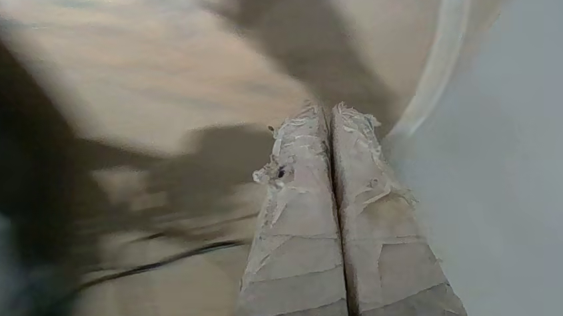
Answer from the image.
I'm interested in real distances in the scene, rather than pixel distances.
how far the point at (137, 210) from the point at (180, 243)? Between the point at (137, 210) and the point at (180, 243), the distance is 103 mm.
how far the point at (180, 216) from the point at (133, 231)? Between the point at (180, 216) and the point at (133, 231), the distance is 81 mm.
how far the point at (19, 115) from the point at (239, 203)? Between the point at (19, 115) and the point at (239, 203), the distance is 335 mm.
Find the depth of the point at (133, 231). The point at (133, 231) lies at roughly 711 mm from the camera.
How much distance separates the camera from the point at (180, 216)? The distance between the lens and the point at (180, 216) is 710 mm.
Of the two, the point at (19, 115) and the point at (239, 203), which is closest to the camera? Depth-wise, of the point at (19, 115) and the point at (239, 203), the nearer is the point at (19, 115).
